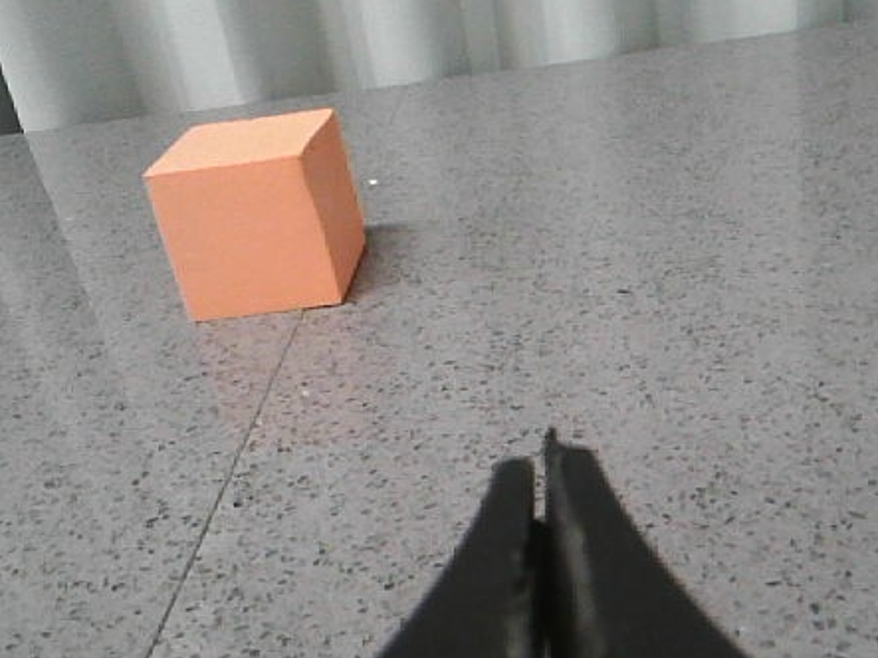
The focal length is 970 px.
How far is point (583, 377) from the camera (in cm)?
30.6
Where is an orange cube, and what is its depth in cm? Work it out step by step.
Location: (254, 203)
Endpoints: (160, 229), (358, 202)
Size in the image = sqrt((358 - 160)**2 + (229 - 202)**2) = 200 px
Real size ~ 8.2 cm
Distance = focal length * real size / size in the image = 970 * 8.2 / 200 = 39.8 cm
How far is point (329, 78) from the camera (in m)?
0.716
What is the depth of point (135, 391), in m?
0.338
